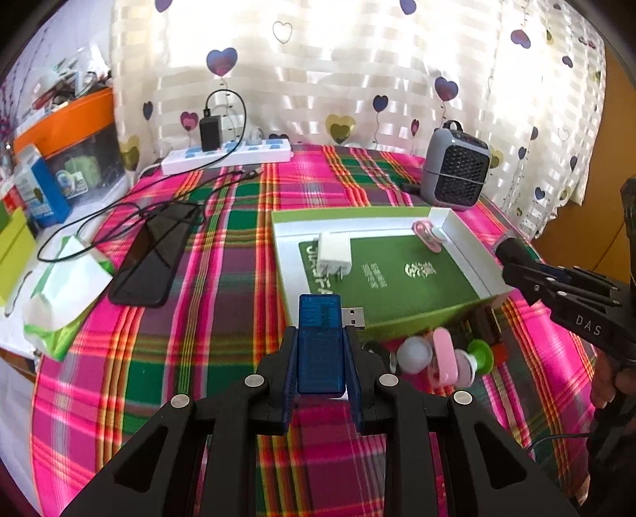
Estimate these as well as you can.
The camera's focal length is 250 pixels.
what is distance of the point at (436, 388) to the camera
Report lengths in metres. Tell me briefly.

The point at (436, 388) has a depth from the camera of 0.165 m.

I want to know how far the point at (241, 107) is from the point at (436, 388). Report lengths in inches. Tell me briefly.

distance from the point at (241, 107) to the point at (436, 388) is roughly 22.1 in

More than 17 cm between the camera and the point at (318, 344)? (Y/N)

N

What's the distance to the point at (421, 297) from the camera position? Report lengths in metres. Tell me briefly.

In this image, the depth of the point at (421, 297) is roughly 0.228 m.

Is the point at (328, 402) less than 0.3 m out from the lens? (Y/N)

Y

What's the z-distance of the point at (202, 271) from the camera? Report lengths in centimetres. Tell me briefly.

In this image, the depth of the point at (202, 271) is roughly 22.9 cm.

